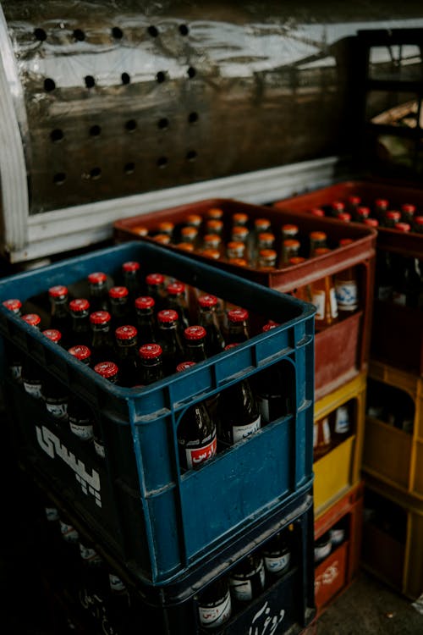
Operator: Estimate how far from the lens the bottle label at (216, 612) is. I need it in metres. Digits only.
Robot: 1.45
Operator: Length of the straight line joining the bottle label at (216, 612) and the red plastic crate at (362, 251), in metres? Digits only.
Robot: 0.70
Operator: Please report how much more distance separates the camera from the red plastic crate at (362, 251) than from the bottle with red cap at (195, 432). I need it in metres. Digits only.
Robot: 0.26
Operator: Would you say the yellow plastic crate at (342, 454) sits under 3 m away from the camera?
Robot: Yes
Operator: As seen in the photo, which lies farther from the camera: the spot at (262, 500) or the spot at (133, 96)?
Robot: spot at (133, 96)
